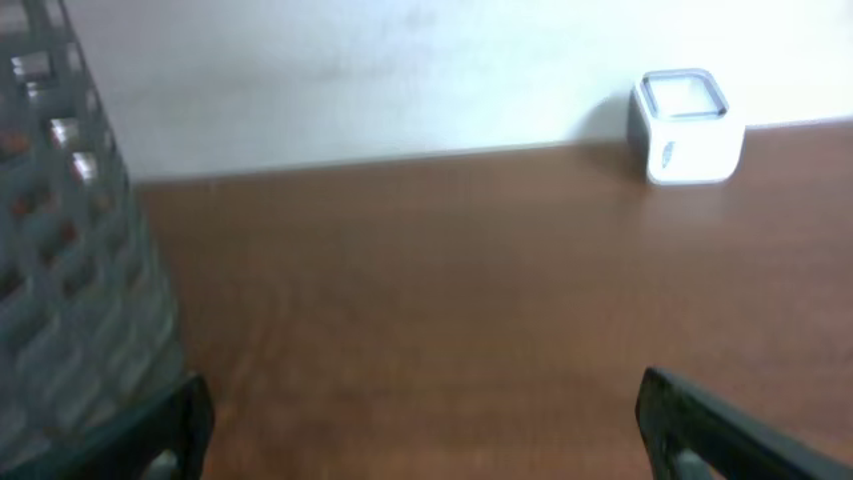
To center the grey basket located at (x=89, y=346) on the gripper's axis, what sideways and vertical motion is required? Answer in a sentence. Go 7.0 in left and 3.0 in down.
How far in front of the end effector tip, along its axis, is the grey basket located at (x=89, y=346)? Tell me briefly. Roughly 4.2 in.
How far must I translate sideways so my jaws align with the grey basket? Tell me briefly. Something like 7.0 in left.
